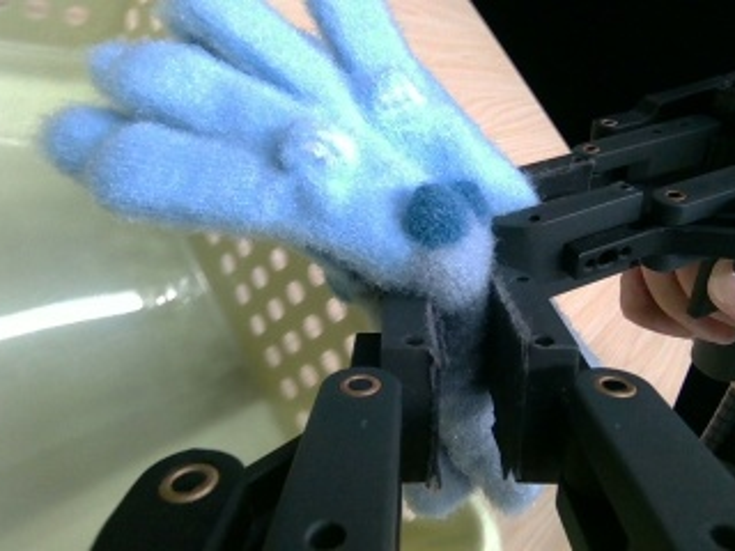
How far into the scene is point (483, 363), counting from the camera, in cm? 9.4
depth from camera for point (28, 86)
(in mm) 233
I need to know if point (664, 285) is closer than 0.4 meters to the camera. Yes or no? Yes.
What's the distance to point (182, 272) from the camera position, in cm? 23.4
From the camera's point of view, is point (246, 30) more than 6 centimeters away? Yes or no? Yes.
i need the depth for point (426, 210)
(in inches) 3.6
